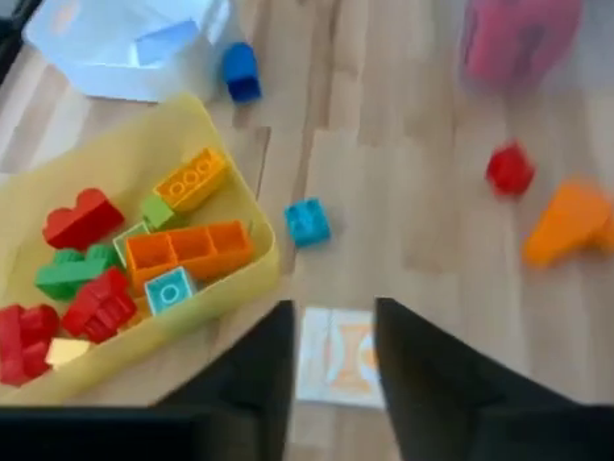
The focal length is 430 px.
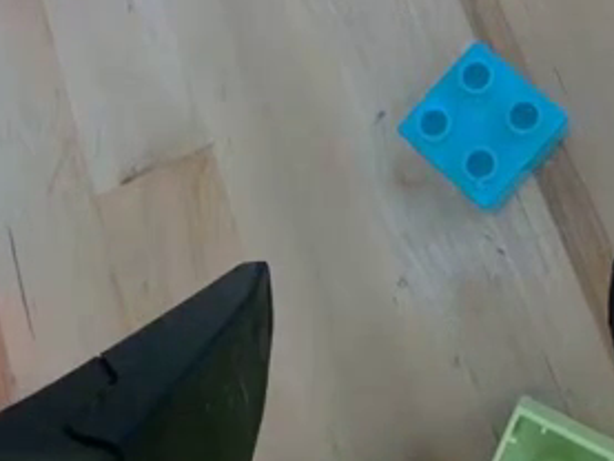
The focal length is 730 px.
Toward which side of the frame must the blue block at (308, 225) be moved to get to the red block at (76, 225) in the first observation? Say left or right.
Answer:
left
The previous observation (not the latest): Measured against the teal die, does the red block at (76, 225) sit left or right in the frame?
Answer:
left
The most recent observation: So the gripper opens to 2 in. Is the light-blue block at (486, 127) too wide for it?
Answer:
no
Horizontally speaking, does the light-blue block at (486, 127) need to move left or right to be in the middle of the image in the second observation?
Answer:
left
